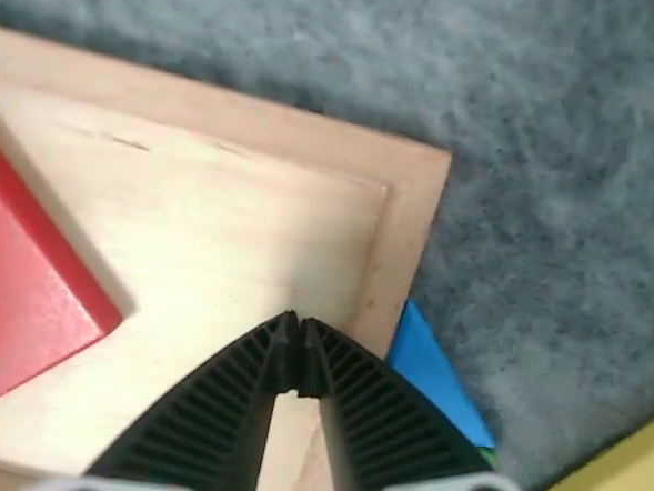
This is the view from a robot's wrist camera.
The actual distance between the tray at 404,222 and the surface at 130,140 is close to 62 millimetres.
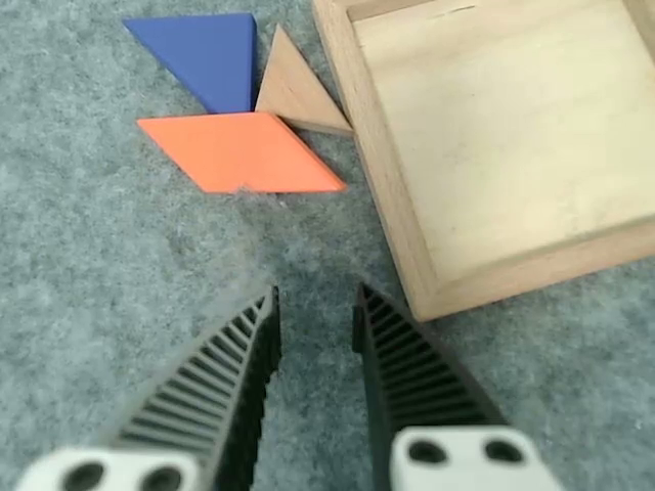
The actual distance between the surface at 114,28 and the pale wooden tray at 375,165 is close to 108 millimetres.
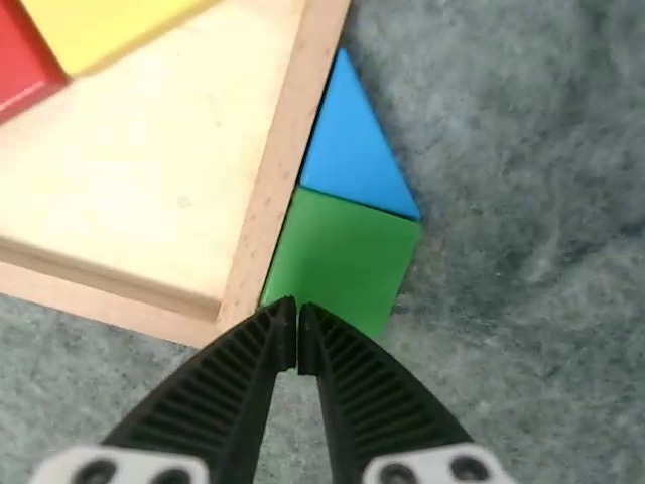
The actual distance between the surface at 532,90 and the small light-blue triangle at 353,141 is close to 51 millimetres.
